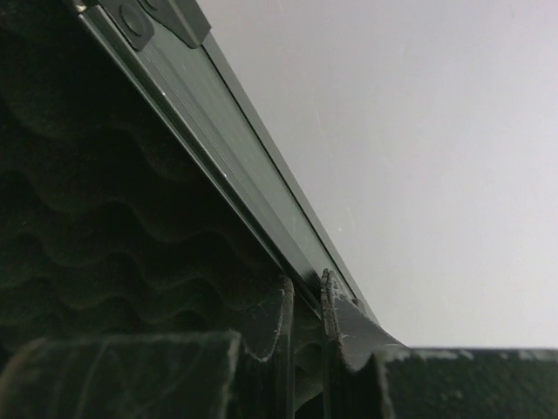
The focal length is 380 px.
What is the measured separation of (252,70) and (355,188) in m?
0.100

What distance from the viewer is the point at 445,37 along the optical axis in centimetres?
19.2

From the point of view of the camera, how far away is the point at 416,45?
0.198 meters

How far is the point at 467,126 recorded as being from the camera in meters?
0.212

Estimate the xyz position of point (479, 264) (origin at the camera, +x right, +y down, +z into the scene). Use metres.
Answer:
(0.147, 0.040, 0.262)

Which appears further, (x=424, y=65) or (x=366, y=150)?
(x=366, y=150)

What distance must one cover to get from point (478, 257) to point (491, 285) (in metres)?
0.028

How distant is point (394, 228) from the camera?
0.265m

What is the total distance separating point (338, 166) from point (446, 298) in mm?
140

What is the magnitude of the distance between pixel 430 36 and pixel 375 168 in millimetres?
83

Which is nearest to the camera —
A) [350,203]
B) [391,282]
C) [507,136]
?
[507,136]

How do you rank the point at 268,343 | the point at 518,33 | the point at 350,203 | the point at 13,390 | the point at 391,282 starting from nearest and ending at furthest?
1. the point at 13,390
2. the point at 268,343
3. the point at 518,33
4. the point at 350,203
5. the point at 391,282

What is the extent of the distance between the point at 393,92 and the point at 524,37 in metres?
0.071

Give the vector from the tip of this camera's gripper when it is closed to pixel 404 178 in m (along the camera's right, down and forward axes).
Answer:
(0.070, -0.049, 0.095)

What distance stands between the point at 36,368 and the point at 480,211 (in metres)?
0.257

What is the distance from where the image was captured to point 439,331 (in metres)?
0.304

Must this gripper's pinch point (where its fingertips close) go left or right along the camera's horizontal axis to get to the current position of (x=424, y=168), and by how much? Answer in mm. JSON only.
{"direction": "right", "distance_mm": 81}

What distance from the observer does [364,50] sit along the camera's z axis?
20.6 centimetres

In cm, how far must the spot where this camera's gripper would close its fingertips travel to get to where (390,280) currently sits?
16.3

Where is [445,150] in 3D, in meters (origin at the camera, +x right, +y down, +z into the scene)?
(0.103, -0.036, 0.224)

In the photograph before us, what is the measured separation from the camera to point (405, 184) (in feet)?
0.802

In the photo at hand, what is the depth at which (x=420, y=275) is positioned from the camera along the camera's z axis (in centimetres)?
28.1

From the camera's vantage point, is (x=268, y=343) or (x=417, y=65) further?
(x=417, y=65)

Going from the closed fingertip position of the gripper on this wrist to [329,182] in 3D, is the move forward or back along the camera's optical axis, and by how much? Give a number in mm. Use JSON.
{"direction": "forward", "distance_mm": 111}

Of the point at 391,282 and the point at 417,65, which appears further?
the point at 391,282

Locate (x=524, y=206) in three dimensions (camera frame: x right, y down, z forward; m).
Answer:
(0.158, -0.002, 0.228)

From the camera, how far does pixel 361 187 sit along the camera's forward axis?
0.254 meters
